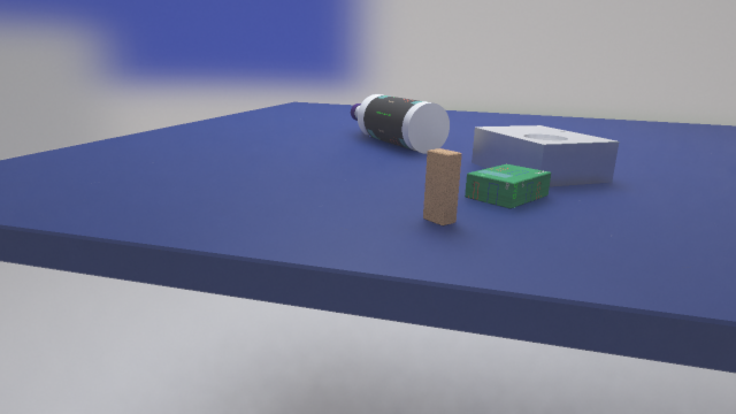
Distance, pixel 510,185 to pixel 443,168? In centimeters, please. 9.0
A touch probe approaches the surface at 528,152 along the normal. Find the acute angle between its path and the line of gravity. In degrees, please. 90
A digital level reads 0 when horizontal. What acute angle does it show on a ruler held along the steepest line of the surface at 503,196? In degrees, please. 90
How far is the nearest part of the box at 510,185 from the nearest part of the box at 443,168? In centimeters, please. 6.9
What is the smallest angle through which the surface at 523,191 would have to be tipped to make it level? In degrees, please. 90
